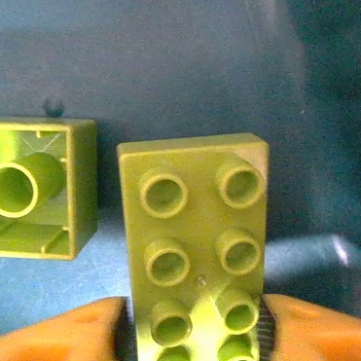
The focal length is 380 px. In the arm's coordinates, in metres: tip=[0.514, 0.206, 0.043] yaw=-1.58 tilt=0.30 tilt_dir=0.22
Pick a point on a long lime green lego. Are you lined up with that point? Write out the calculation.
Long lime green lego: at (192, 218)
Going straight down, the gripper lands at: (194, 314)
Error right in the picture ≈ 0.000 m
Error up in the picture ≈ 0.024 m
Picture right, in the arm's axes = (cos(yaw), sin(yaw)) = (cos(-1.58), sin(-1.58)) = (-0.009, -1.000)
Picture up, in the arm's axes = (-sin(yaw), cos(yaw)) = (1.000, -0.009)
Move = error right × picture right + error up × picture up = 0.000 × (-0.009, -1.000) + 0.024 × (1.000, -0.009) = (0.024, 0.000) m
New position = tip + move = (0.514, 0.206) + (0.024, 0.000) = (0.538, 0.206) m
Length of the move = √(0.024² + 0.000²) = 0.024 m
Lined up (within 0.02 m)? 0.024 ≥ 0.02, so no
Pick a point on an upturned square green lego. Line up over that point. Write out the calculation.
Upturned square green lego: at (17, 189)
Going straight down, the gripper lands at: (194, 314)
Error right in the picture ≈ -0.044 m
Error up in the picture ≈ 0.031 m
Picture right, in the arm's axes = (cos(yaw), sin(yaw)) = (cos(-1.58), sin(-1.58)) = (-0.009, -1.000)
Picture up, in the arm's axes = (-sin(yaw), cos(yaw)) = (1.000, -0.009)
Move = error right × picture right + error up × picture up = -0.044 × (-0.009, -1.000) + 0.031 × (1.000, -0.009) = (0.031, 0.044) m
New position = tip + move = (0.514, 0.206) + (0.031, 0.044) = (0.545, 0.250) m
Length of the move = √(0.031² + 0.044²) = 0.054 m
Lined up already (within 0.02 m)? 0.054 ≥ 0.02, so no
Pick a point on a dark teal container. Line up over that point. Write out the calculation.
Dark teal container: at (168, 33)
Going straight down, the gripper lands at: (194, 314)
Error right in the picture ≈ -0.008 m
Error up in the picture ≈ 0.070 m
Picture right, in the arm's axes = (cos(yaw), sin(yaw)) = (cos(-1.58), sin(-1.58)) = (-0.009, -1.000)
Picture up, in the arm's axes = (-sin(yaw), cos(yaw)) = (1.000, -0.009)
Move = error right × picture right + error up × picture up = -0.008 × (-0.009, -1.000) + 0.070 × (1.000, -0.009) = (0.070, 0.007) m
New position = tip + move = (0.514, 0.206) + (0.070, 0.007) = (0.584, 0.213) m
Length of the move = √(0.070² + 0.007²) = 0.070 m
Lined up already (within 0.02 m)? 0.070 ≥ 0.02, so no
